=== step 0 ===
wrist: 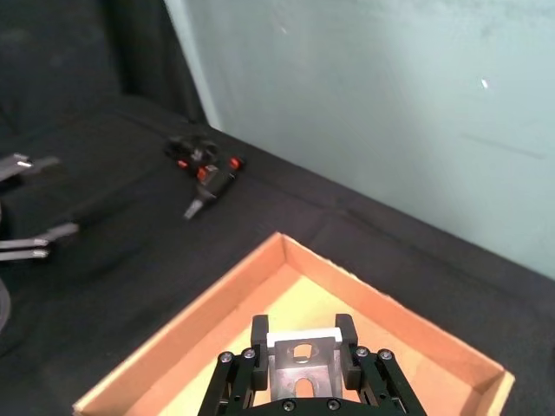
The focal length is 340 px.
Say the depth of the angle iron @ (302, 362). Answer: 15.1 cm
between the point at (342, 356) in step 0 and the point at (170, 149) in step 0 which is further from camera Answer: The point at (170, 149) in step 0
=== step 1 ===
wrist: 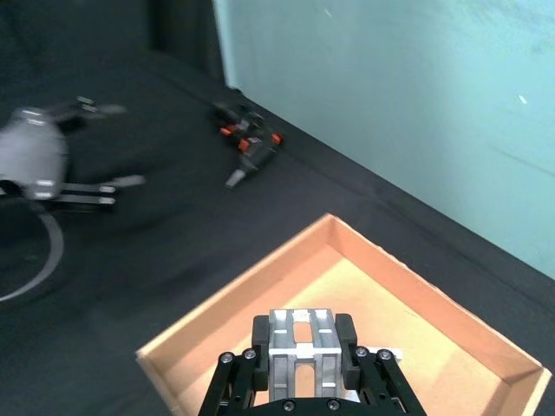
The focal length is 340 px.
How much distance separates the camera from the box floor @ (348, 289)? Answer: 31.6 cm
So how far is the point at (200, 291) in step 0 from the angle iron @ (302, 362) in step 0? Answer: 19.9 cm
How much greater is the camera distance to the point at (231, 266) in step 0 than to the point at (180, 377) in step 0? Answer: 8.1 cm
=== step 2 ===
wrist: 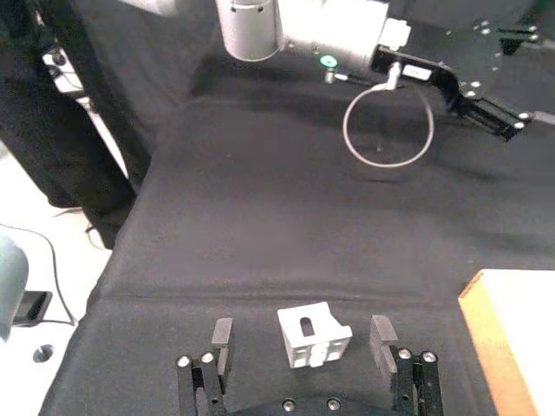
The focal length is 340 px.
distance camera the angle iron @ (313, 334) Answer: 19.7 cm
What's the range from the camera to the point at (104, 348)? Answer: 22.5 cm
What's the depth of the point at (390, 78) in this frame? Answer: 27.3 cm
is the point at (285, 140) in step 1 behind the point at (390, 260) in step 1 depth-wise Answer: Yes
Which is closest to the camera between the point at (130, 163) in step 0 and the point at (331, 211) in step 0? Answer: The point at (331, 211) in step 0
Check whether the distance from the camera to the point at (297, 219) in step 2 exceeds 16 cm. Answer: Yes
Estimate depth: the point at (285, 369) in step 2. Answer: 22.0 cm
